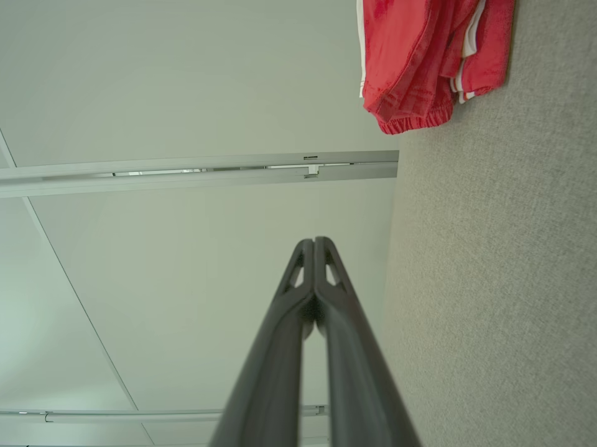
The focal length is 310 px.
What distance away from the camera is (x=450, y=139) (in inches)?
8.07

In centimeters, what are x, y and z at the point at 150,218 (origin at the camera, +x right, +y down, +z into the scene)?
(-31.1, -1.1, 65.0)

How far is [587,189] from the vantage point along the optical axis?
0.118m

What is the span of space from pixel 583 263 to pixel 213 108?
56.4 cm

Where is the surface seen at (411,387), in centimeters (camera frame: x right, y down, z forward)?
(11.6, 16.7, 30.8)

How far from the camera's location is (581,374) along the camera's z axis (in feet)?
0.419

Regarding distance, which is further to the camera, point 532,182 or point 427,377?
point 427,377

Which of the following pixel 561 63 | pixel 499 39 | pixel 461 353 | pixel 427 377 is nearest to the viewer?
pixel 561 63

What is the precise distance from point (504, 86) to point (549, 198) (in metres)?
0.064

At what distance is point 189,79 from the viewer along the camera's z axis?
21.31 inches

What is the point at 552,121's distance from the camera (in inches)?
5.08

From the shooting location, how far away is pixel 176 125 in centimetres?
56.9

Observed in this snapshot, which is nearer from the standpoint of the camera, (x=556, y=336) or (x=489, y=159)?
(x=556, y=336)

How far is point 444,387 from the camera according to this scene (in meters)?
0.242

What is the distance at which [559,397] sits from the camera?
0.139 meters

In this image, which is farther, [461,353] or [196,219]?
[196,219]

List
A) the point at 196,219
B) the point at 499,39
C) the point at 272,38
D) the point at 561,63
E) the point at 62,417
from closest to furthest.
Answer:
the point at 561,63, the point at 499,39, the point at 272,38, the point at 196,219, the point at 62,417

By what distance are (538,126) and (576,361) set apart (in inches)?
4.26

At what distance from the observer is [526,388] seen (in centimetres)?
15.9

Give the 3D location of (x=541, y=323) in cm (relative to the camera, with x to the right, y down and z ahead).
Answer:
(12.0, 4.9, 14.6)

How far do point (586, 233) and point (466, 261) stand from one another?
0.268 ft

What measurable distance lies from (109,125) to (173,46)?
0.622 ft

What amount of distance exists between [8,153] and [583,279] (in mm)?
843
